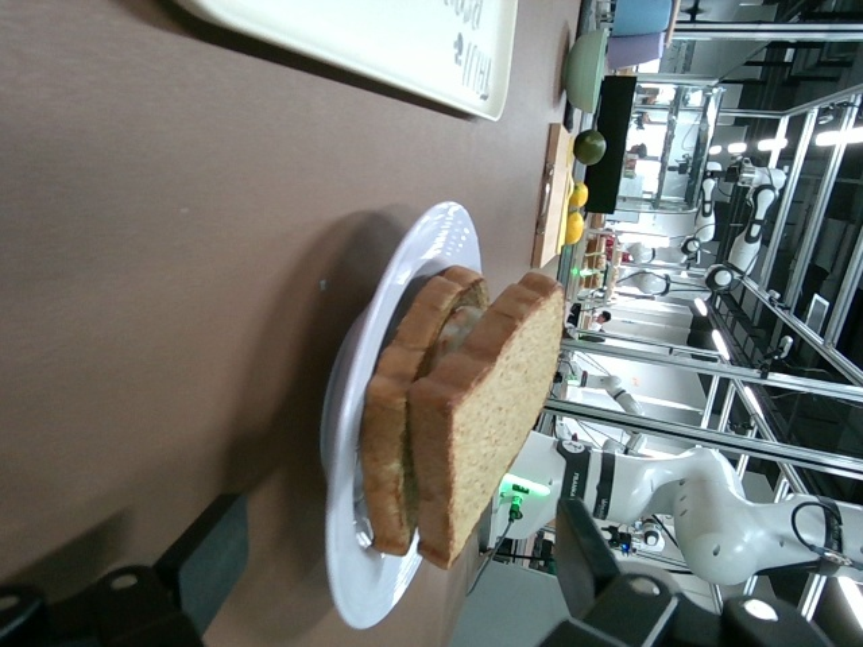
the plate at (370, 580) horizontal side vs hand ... Left.
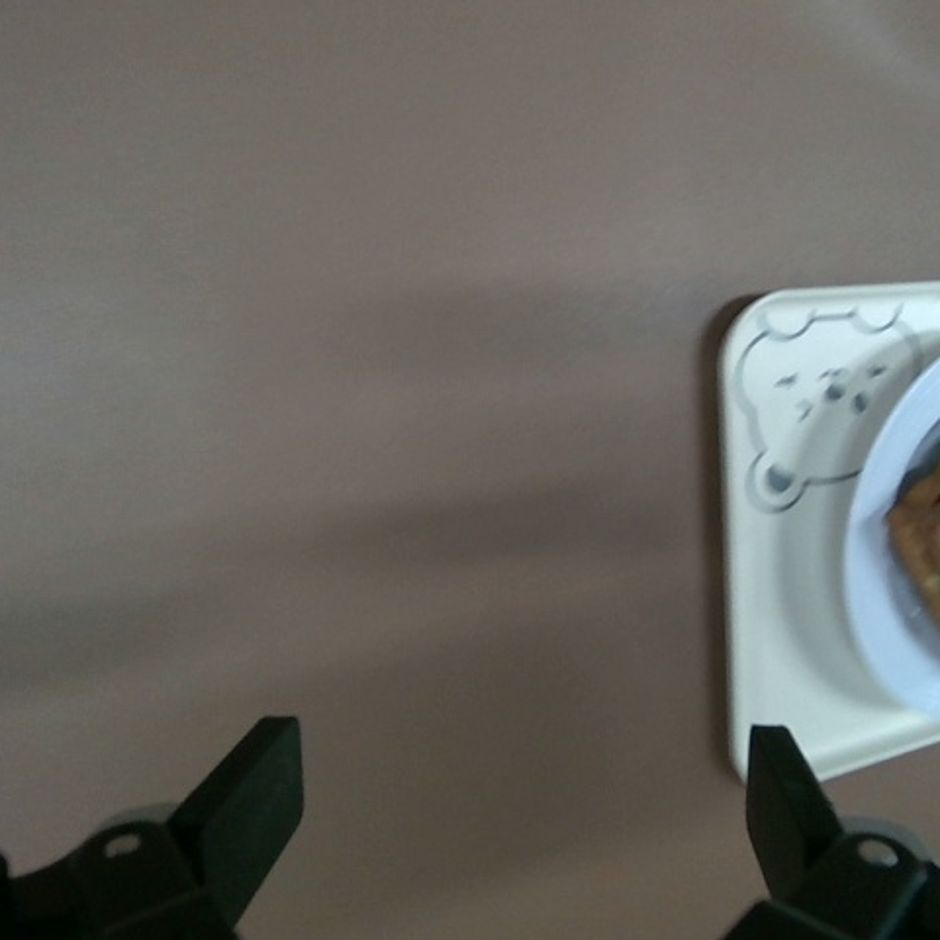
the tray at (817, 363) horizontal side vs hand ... Right.
